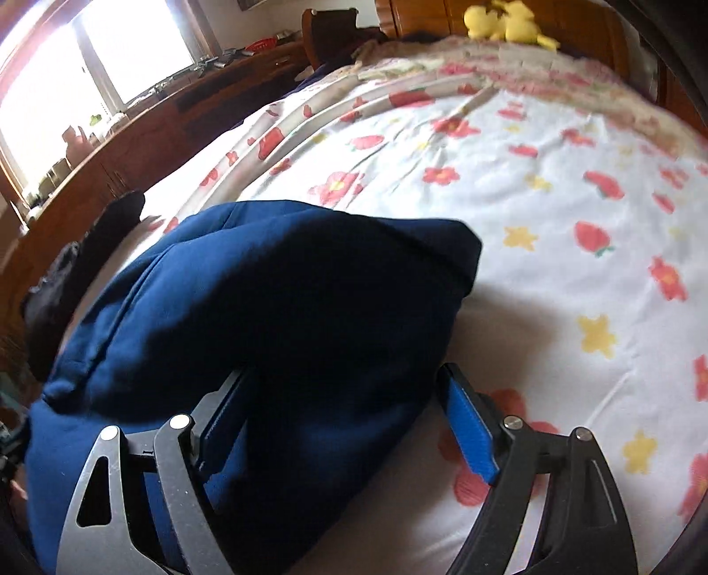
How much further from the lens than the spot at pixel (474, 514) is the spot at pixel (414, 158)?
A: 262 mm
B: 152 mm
B: 152 mm
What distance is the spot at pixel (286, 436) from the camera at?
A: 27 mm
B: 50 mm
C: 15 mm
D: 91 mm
D: 91 mm
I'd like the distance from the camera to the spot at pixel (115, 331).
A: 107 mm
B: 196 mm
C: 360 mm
A: 107 mm
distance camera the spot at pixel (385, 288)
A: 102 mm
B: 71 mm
A: 102 mm
